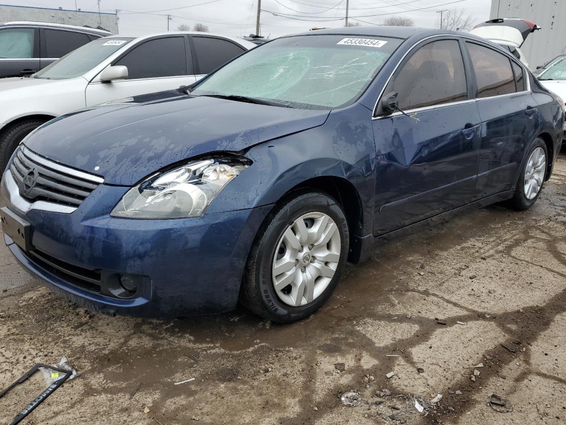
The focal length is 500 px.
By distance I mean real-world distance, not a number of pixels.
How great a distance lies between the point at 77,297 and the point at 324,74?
198 centimetres

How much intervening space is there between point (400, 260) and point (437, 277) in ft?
1.15

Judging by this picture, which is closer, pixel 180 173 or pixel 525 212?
pixel 180 173

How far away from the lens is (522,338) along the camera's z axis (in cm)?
271

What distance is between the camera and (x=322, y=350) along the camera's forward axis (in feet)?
8.39

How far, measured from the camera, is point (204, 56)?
6.01m

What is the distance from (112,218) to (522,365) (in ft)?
6.86

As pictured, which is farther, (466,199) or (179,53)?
(179,53)

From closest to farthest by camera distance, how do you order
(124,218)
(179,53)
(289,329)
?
(124,218) → (289,329) → (179,53)

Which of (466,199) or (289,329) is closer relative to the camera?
(289,329)

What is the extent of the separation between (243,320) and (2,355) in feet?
3.93

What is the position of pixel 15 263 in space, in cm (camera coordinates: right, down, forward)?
(-186, 35, 354)

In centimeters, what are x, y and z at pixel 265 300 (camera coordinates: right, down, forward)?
(-9, 45, 257)

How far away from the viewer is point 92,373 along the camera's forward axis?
236 centimetres

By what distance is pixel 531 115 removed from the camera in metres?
4.33

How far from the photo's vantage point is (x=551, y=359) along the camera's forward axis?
8.28 feet

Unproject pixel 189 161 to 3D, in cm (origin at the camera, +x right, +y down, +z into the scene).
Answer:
(-44, -24, 239)

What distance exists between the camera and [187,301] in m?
2.38

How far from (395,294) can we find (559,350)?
96 cm

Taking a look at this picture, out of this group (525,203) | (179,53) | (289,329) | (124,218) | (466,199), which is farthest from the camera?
(179,53)

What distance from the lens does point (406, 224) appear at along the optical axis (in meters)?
3.35

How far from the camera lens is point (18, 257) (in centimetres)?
272

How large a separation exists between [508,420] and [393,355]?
0.61m
